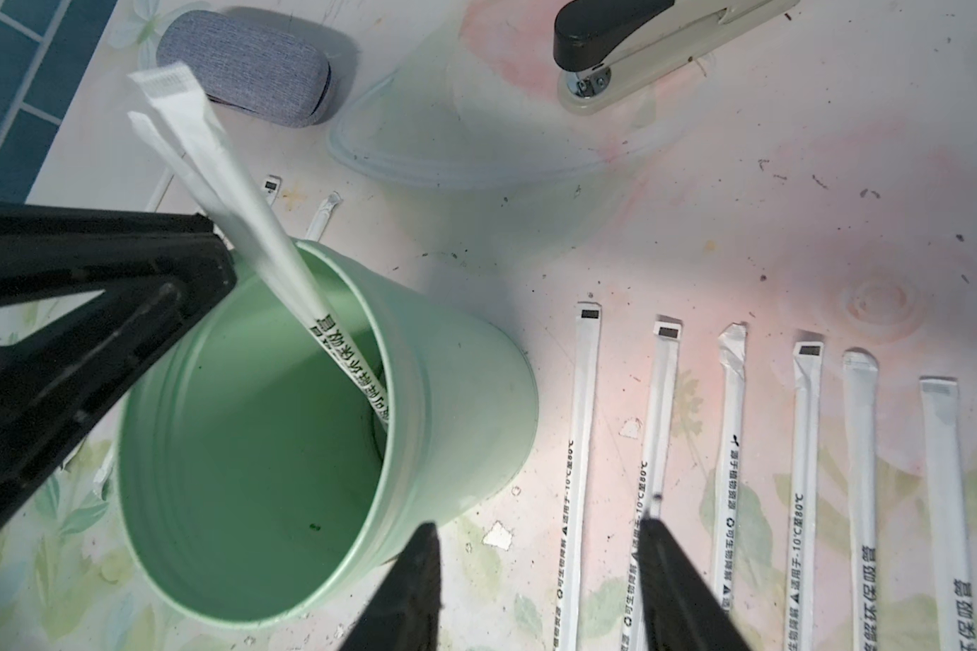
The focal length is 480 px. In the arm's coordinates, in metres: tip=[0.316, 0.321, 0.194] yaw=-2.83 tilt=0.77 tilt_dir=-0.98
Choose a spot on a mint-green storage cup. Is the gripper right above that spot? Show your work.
Mint-green storage cup: pixel (239, 453)
Going straight down, the gripper lands at: (615, 459)
Offset right in the picture ≈ -0.141 m
Offset up in the picture ≈ 0.006 m
Picture right, in the arm's axes = (cos(yaw), sin(yaw)) = (cos(-2.83), sin(-2.83)) = (-0.952, -0.307)
Picture up, in the arm's axes = (-sin(yaw), cos(yaw)) = (0.307, -0.952)
Move = offset right × picture right + offset up × picture up = -0.141 × (-0.952, -0.307) + 0.006 × (0.307, -0.952) = (0.136, 0.038) m
Target = tip + move = (0.316, 0.321) + (0.136, 0.038) = (0.452, 0.359) m
Length of the move = √(0.136² + 0.038²) = 0.141 m
Lined up (within 0.02 m)? 0.141 ≥ 0.02, so no
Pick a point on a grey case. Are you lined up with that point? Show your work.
Grey case: pixel (258, 70)
Going straight down, the gripper lands at: (615, 459)
Offset right in the picture ≈ -0.244 m
Offset up in the picture ≈ 0.247 m
Picture right, in the arm's axes = (cos(yaw), sin(yaw)) = (cos(-2.83), sin(-2.83)) = (-0.952, -0.307)
Picture up, in the arm's axes = (-sin(yaw), cos(yaw)) = (0.307, -0.952)
Move = offset right × picture right + offset up × picture up = -0.244 × (-0.952, -0.307) + 0.247 × (0.307, -0.952) = (0.308, -0.160) m
Target = tip + move = (0.316, 0.321) + (0.308, -0.160) = (0.624, 0.161) m
Length of the move = √(0.308² + (-0.160)²) = 0.347 m
Lined up (within 0.02 m)? 0.347 ≥ 0.02, so no
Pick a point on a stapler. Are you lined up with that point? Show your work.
Stapler: pixel (658, 17)
Going straight down, the gripper lands at: (615, 459)
Offset right in the picture ≈ 0.039 m
Offset up in the picture ≈ 0.220 m
Picture right, in the arm's axes = (cos(yaw), sin(yaw)) = (cos(-2.83), sin(-2.83)) = (-0.952, -0.307)
Picture up, in the arm's axes = (-sin(yaw), cos(yaw)) = (0.307, -0.952)
Move = offset right × picture right + offset up × picture up = 0.039 × (-0.952, -0.307) + 0.220 × (0.307, -0.952) = (0.030, -0.221) m
Target = tip + move = (0.316, 0.321) + (0.030, -0.221) = (0.346, 0.100) m
Length of the move = √(0.030² + (-0.221)²) = 0.223 m
Lined up (within 0.02 m)? 0.223 ≥ 0.02, so no
